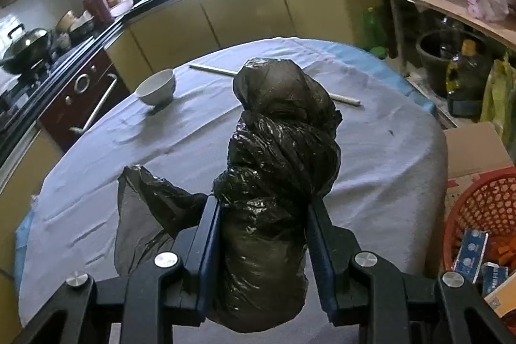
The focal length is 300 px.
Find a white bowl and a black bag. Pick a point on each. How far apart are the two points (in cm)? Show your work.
White bowl: pixel (156, 86), depth ≈ 72.4 cm
Black bag: pixel (276, 178), depth ≈ 11.3 cm
Difference across the image ≈ 29.6 cm
Depth difference = 72.4 - 11.3 = 61.1 cm
Distance = √(difference across the image² + depth difference²) = √(29.6² + 61.1²) = 67.9 cm
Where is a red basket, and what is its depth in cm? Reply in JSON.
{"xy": [499, 207], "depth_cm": 34.1}
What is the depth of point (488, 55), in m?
0.685
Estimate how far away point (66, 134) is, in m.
0.798
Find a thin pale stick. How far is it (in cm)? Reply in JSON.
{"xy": [346, 99], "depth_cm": 47.9}
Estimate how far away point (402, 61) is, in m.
1.119
